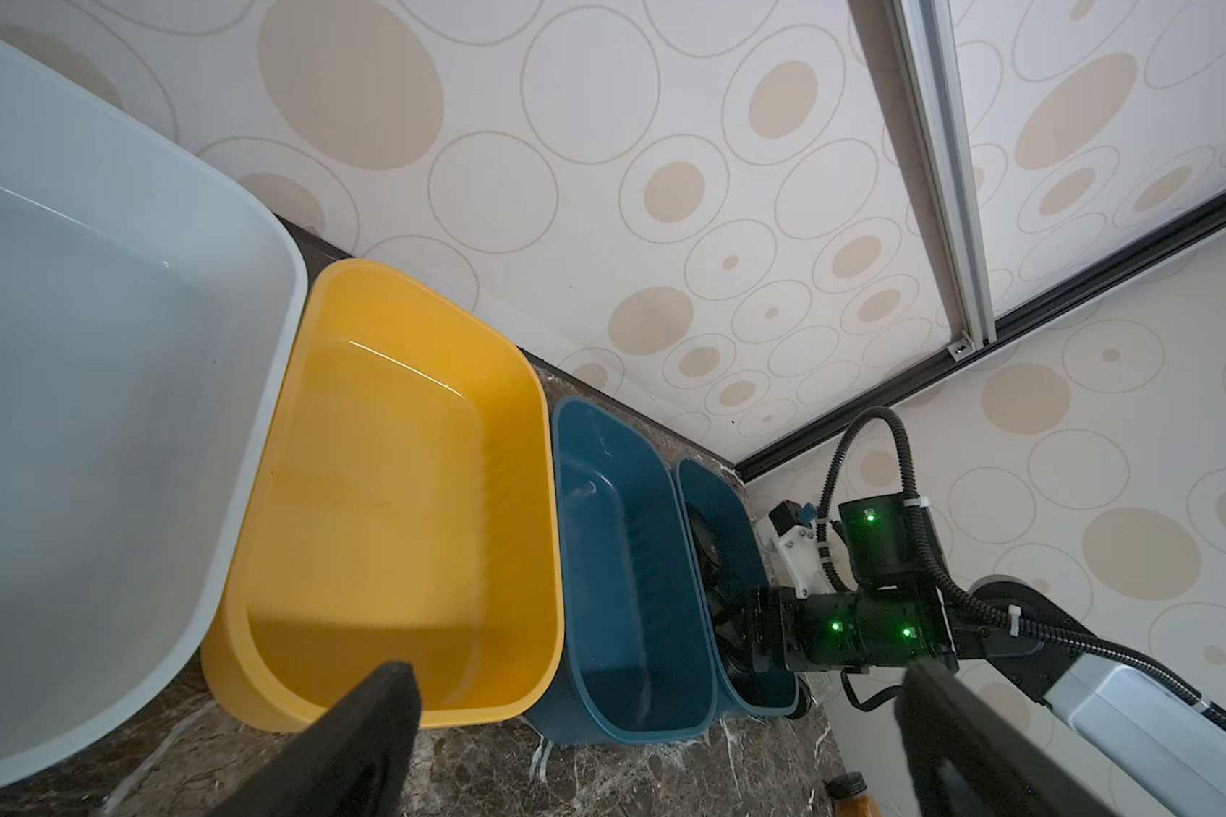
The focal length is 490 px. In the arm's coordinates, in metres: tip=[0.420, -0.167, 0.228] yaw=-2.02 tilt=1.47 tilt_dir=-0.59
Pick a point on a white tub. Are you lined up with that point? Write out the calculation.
White tub: pixel (136, 281)
Where the gripper would land if lowered vertically: below the image
Error right in the image ≈ -0.165 m
Error up in the image ≈ 0.187 m
Image right, in the arm's axes = (cos(yaw), sin(yaw)) = (cos(-2.02), sin(-2.02)) = (-0.434, -0.901)
Image up, in the arm's axes = (-sin(yaw), cos(yaw)) = (0.901, -0.434)
Move = error right × image right + error up × image up = -0.165 × (-0.434, -0.901) + 0.187 × (0.901, -0.434) = (0.240, 0.068) m
New position = tip + move = (0.420, -0.167) + (0.240, 0.068) = (0.660, -0.099) m
Distance to move = √(0.240² + 0.068²) = 0.249 m
Lined up (within 0.02 m)? 0.249 ≥ 0.02, so no
